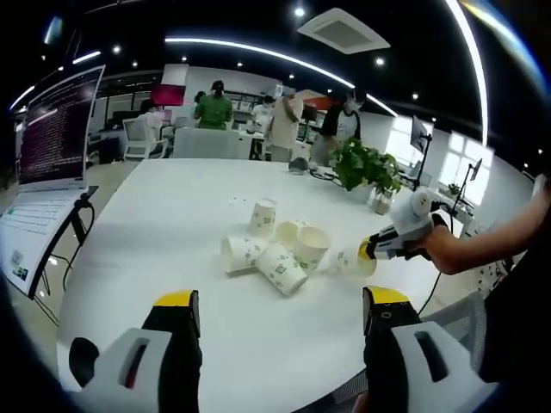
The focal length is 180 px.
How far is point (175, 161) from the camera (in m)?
0.934
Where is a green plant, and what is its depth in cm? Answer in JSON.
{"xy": [360, 165], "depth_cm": 75.9}
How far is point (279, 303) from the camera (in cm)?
30.1
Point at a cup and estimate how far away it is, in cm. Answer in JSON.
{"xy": [278, 264], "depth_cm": 32.0}
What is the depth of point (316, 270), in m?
0.397
